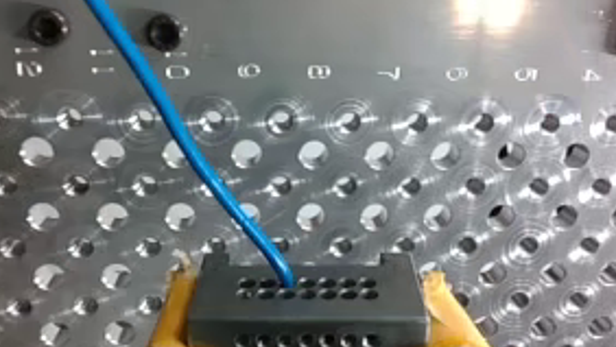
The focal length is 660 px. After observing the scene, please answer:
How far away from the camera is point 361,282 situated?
0.117m

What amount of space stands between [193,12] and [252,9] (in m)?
0.016

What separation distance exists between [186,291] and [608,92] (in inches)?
5.66

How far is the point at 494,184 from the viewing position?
205 millimetres

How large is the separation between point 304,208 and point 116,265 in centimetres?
6.1

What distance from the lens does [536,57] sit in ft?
0.635

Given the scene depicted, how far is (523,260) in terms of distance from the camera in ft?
0.702

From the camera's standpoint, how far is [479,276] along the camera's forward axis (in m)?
0.214

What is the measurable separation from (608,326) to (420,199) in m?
0.083

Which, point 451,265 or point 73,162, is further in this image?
point 451,265

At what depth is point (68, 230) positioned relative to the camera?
0.196 metres

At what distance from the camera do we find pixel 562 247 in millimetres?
214

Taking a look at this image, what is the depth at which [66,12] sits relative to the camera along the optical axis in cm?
17.8

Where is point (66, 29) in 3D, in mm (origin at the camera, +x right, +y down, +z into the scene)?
(-64, -38, 177)

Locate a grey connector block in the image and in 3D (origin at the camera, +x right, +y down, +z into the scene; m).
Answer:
[311,300], at (0.001, 0.022, 0.113)

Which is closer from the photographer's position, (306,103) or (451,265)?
(306,103)

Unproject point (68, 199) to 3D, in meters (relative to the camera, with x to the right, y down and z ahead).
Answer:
(-0.071, 0.008, 0.193)
